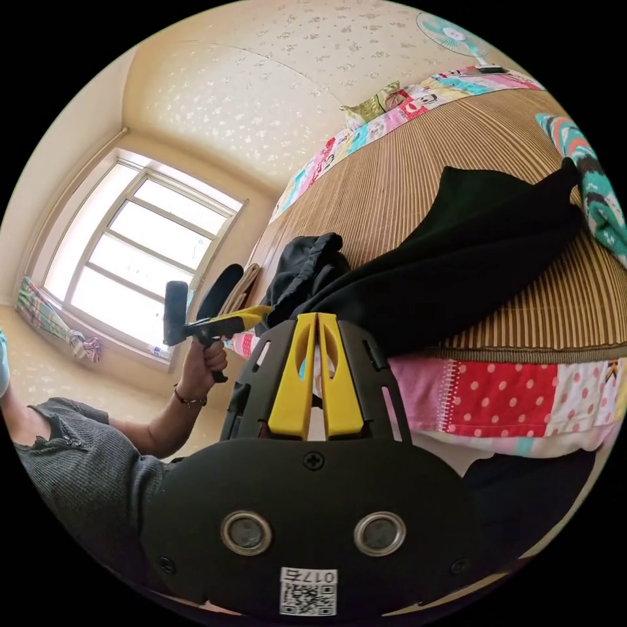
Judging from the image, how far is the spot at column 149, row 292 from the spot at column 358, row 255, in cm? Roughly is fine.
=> 217
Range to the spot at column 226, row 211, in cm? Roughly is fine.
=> 196
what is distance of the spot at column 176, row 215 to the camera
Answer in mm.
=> 1661
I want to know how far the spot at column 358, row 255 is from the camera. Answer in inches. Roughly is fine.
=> 15
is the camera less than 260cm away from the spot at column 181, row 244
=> yes
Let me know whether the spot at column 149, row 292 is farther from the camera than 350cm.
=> no
